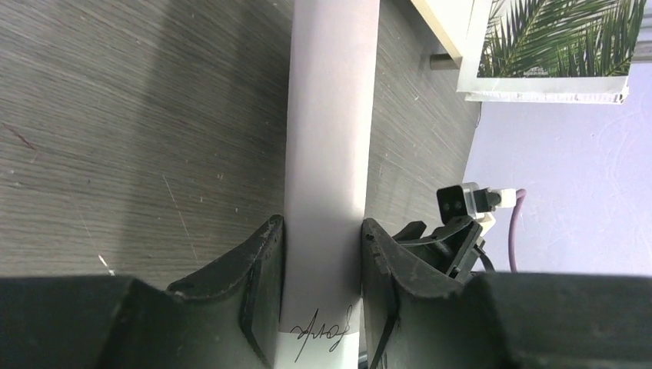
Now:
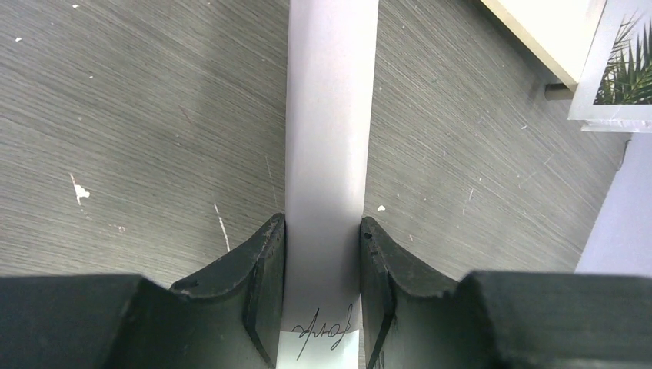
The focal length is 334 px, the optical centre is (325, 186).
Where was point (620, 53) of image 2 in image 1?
[494, 29]
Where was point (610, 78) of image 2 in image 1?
[488, 52]
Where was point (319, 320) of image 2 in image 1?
moved
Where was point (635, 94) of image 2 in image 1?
[509, 68]
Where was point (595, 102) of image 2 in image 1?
[478, 75]
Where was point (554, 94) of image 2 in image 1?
[437, 65]
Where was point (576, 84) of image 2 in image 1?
[461, 57]
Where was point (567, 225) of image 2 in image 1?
[447, 181]
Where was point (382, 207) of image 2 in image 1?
hidden
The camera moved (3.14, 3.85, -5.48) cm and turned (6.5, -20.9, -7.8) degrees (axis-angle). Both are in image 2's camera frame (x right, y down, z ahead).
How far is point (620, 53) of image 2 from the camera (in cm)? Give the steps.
Same point in image 1: (494, 29)
Lens distortion: small
With the camera's turn undone = (494, 29) rotated by (-6.5, 20.9, 7.8) degrees = (703, 71)
Shift in x = 703 − 620 = 83 px
Pixels from centre = 703 − 325 = 378 px
Depth = (focal length × move right − pixels from centre × move ahead) / shift = (334 × 3.14 − 378 × (-5.48)) / 83 = (1048.76 − (-2071.44)) / 83 = 3120.2 / 83 = 37.6 cm
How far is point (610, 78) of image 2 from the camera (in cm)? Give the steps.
Same point in image 1: (488, 52)
Lens distortion: small
With the camera's turn undone = (488, 52) rotated by (-6.5, 20.9, 7.8) degrees = (691, 99)
Shift in x = 691 − 610 = 81 px
Pixels from centre = 691 − 325 = 366 px
Depth = (focal length × move right − pixels from centre × move ahead) / shift = (334 × 3.14 − 366 × (-5.48)) / 81 = (1048.76 − (-2005.68)) / 81 = 3054.44 / 81 = 37.7 cm
